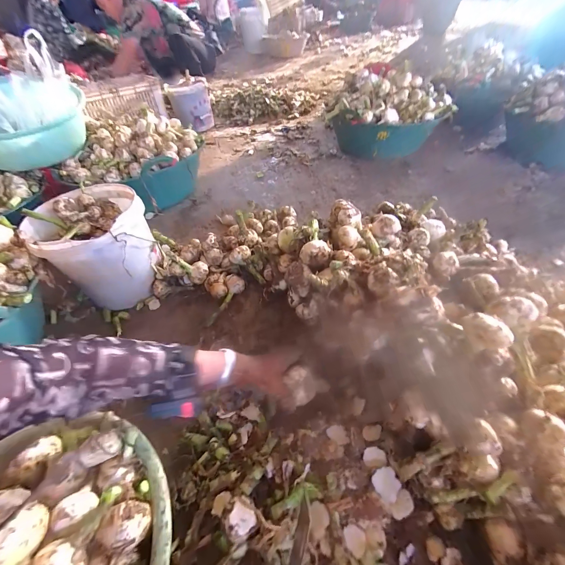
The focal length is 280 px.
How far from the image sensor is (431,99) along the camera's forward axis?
3.605 feet

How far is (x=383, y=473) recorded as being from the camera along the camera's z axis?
0.41 metres

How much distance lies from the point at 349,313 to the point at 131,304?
553mm

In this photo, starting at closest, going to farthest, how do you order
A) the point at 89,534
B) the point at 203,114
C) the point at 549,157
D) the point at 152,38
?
the point at 89,534
the point at 549,157
the point at 203,114
the point at 152,38

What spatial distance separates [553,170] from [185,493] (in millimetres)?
1503

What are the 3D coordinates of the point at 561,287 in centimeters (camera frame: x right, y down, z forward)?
(59.4, 1.0, 58.6)

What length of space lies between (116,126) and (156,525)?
1081 millimetres

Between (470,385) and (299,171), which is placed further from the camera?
(299,171)

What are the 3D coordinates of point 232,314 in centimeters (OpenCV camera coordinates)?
(-12.6, 8.0, 69.7)

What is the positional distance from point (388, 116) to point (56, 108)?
3.903ft

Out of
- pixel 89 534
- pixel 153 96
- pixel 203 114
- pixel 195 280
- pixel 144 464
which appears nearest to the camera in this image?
pixel 89 534

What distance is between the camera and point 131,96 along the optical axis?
1.39 meters

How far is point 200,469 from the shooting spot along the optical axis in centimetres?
44.4

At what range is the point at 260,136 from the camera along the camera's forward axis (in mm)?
1526

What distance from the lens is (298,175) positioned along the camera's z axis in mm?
1204

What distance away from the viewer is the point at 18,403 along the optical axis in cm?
23.2

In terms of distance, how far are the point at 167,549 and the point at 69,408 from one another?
189 mm

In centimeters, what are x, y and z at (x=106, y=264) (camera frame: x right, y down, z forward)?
(-39.1, -4.0, 61.4)

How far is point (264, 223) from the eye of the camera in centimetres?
87.9

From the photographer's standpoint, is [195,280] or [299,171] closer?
[195,280]

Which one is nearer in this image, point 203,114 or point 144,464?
point 144,464

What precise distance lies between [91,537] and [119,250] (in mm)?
485

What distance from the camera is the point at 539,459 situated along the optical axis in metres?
0.34
